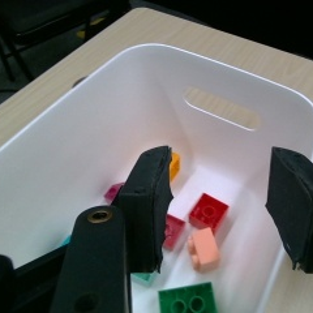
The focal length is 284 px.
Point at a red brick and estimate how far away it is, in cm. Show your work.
Pixel: (207, 210)
Endpoints: (193, 206), (220, 220)
Size in the image = √((220 − 193)² + (220 − 206)²) = 30 px
Actual size ≈ 3.2 cm
Depth = focal length × actual size / size in the image = 284 × 3.2 / 30 = 30.3 cm
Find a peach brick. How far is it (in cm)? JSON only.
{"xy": [204, 249], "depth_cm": 26.2}
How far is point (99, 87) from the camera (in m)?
0.241
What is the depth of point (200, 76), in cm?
26.1
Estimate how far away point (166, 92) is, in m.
0.295
